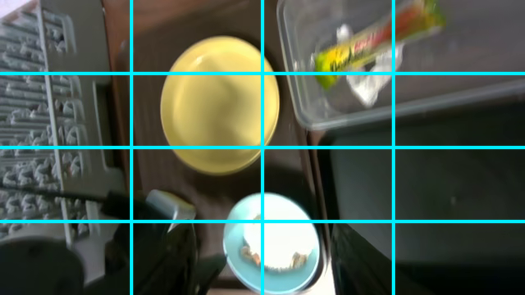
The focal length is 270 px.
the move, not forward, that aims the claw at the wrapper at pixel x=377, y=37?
11.5 cm right, 6.1 cm up.

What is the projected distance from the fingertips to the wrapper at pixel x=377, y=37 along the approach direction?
21.3 cm.

